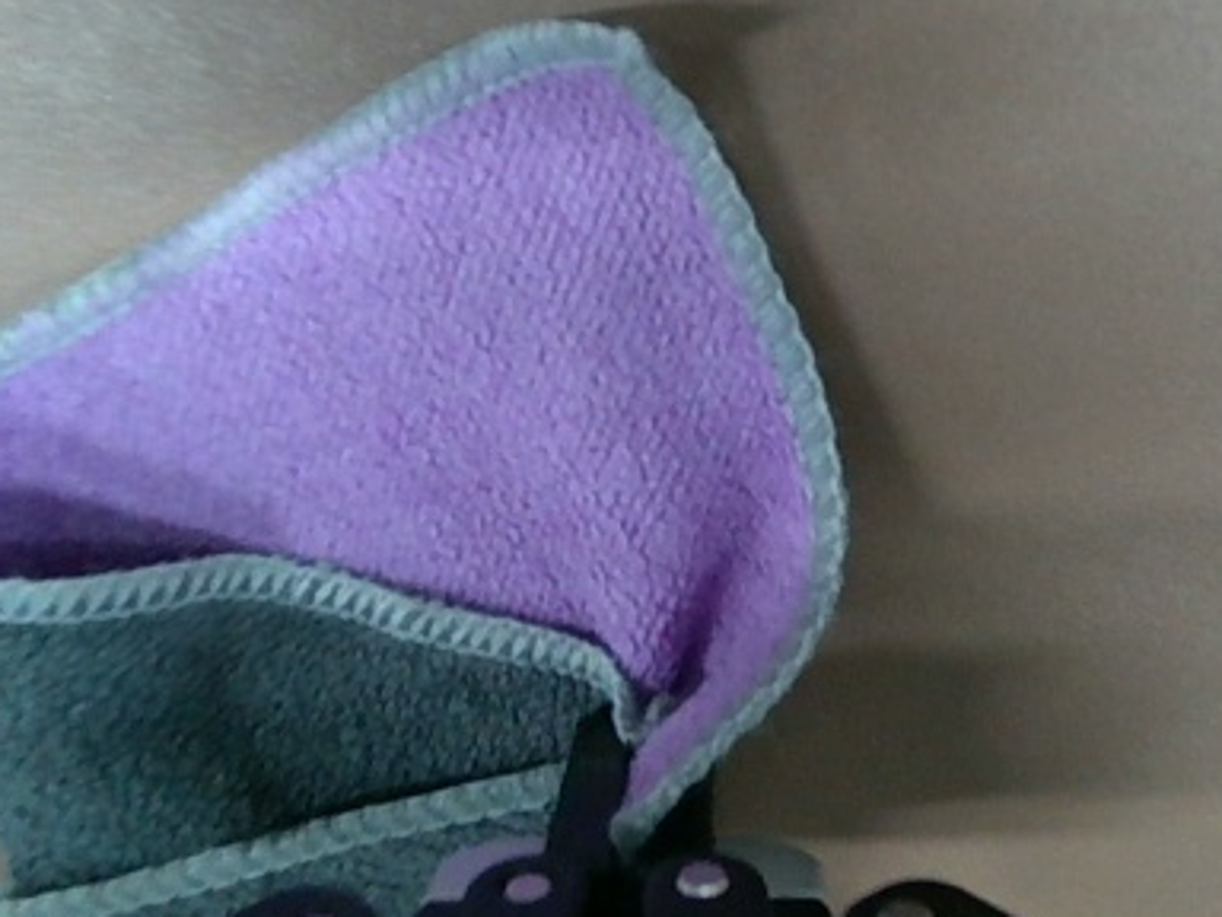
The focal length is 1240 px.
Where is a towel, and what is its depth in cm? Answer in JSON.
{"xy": [428, 460], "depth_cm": 14.6}
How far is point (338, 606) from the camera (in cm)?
15.1
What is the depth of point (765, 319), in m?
0.137
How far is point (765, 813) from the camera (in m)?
0.167
